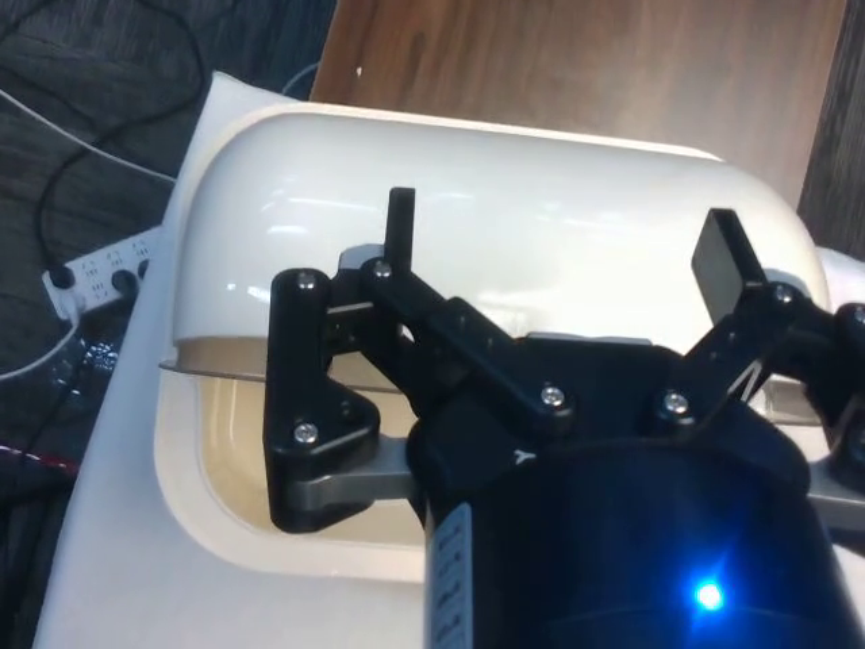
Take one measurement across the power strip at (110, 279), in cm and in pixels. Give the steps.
True size ≈ 8.9 cm
Edge pixels: (99, 250), (119, 299)
Apparent size = √((119 − 99)² + (299 − 250)²) = 53 px
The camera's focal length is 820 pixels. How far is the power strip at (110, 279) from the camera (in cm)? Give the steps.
Depth = focal length × true size / apparent size = 820 × 8.9 / 53 = 137.7 cm
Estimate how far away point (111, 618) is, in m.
0.570
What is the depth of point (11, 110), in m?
1.399
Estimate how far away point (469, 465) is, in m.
0.144
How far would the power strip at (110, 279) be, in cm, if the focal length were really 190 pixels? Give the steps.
Depth = focal length × true size / apparent size = 190 × 8.9 / 53 = 31.9 cm
